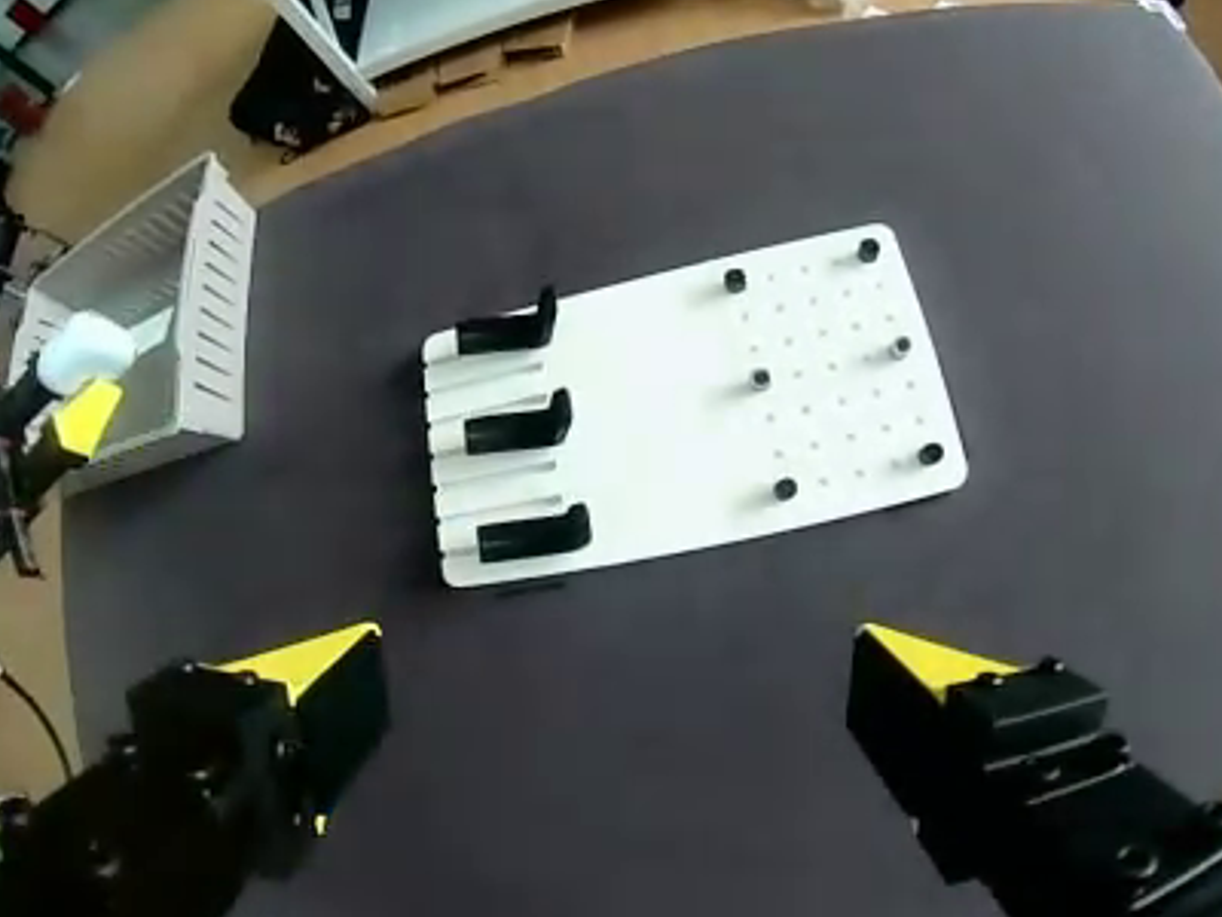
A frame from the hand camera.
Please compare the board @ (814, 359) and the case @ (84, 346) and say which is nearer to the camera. The case is the nearer one.
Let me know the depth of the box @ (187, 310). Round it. Its depth is about 37 centimeters.
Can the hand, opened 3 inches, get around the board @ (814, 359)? no
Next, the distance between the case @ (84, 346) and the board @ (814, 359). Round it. About 37 centimeters apart.
